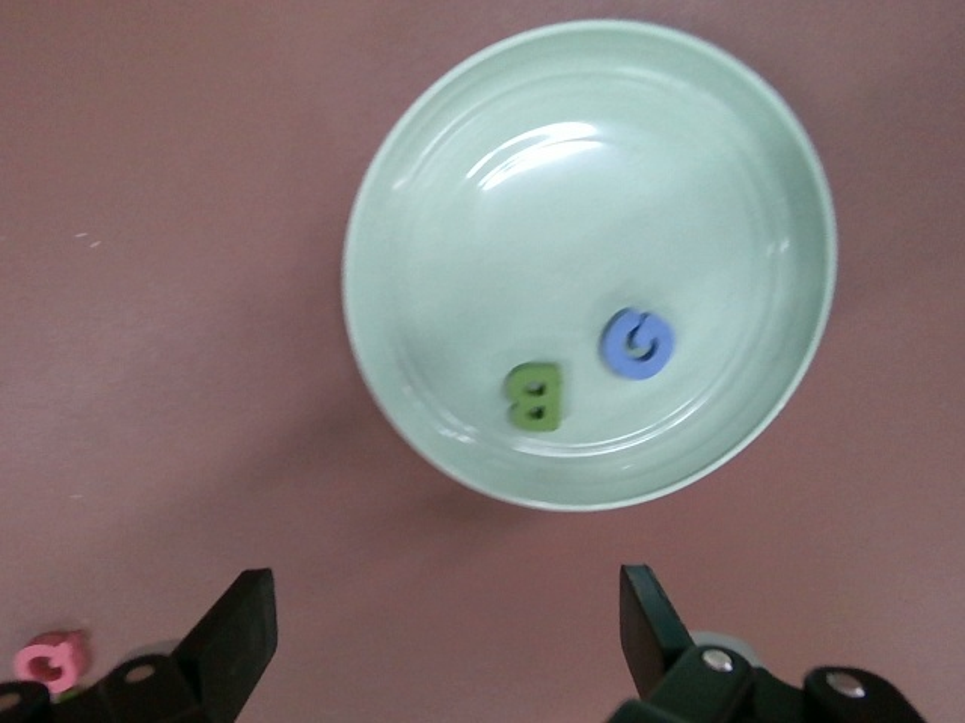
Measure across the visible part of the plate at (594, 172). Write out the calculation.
Real span ~ 19.5 cm
Edges: (344, 265), (834, 265)
Apparent span = 834 - 344 = 490 px
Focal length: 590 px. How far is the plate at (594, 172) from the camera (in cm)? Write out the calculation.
Depth = focal length * real span / apparent span = 590 * 19.5 / 490 = 23.5 cm
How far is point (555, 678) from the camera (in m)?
0.327
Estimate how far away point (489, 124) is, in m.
0.234
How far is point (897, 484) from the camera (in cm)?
29.1
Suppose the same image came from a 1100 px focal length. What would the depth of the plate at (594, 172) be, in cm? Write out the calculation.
Depth = focal length * real span / apparent span = 1100 * 19.5 / 490 = 43.8 cm
